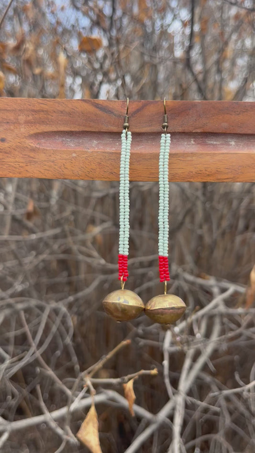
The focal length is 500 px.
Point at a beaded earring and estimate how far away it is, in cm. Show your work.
Pixel: (166, 300)
Edges: (164, 100), (164, 323)
Apparent size = 323 - 100 = 223 px
Actual size: about 9.9 cm
Depth = focal length * actual size / apparent size = 500 * 9.9 / 223 = 22.2 cm
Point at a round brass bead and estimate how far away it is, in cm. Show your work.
Pixel: (123, 305)
Edges: (103, 303), (144, 307)
Apparent size = sqrt((144 - 103)^2 + (307 - 303)^2) = 41 px
Actual size: about 1.7 cm
Depth = focal length * actual size / apparent size = 500 * 1.7 / 41 = 20.7 cm
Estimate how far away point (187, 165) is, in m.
0.231
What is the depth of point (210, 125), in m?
0.226
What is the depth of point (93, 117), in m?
0.224
